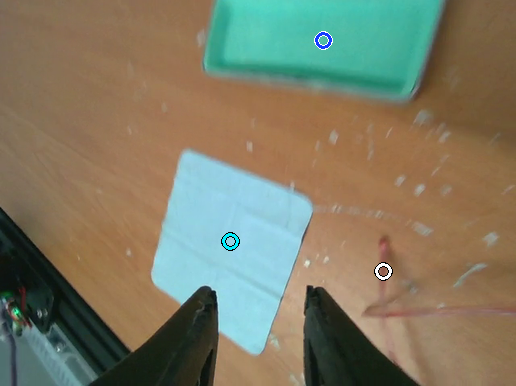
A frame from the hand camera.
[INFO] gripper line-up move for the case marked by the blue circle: 4.1 cm to the right, 6.5 cm up
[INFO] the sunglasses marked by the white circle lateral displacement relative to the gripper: 7.9 cm to the right
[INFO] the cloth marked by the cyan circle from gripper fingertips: 17.1 cm
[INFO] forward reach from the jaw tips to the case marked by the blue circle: 17.2 cm
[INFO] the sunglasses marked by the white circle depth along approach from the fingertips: 8.8 cm
